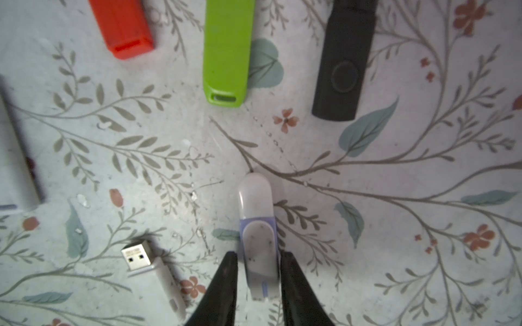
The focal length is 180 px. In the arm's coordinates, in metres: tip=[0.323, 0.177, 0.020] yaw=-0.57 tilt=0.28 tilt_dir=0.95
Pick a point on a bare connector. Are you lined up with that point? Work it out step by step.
Bare connector: pixel (137, 256)
Where the gripper would land: (260, 263)
Gap right in the picture ≈ -0.064 m
Gap up in the picture ≈ 0.003 m
Picture right, in the arm's axes = (cos(yaw), sin(yaw)) = (cos(-0.57), sin(-0.57)) = (0.842, -0.540)
Picture up, in the arm's axes = (-sin(yaw), cos(yaw)) = (0.540, 0.842)
Move = gap right · picture right + gap up · picture up = -0.064 · (0.842, -0.540) + 0.003 · (0.540, 0.842) = (-0.052, 0.037) m
Goal = tip + move = (0.323, 0.177) + (-0.052, 0.037) = (0.271, 0.214) m
Length of the move = √((-0.052)² + 0.037²) = 0.064 m
Lined up (within 0.02 m)? 0.064 ≥ 0.02, so no
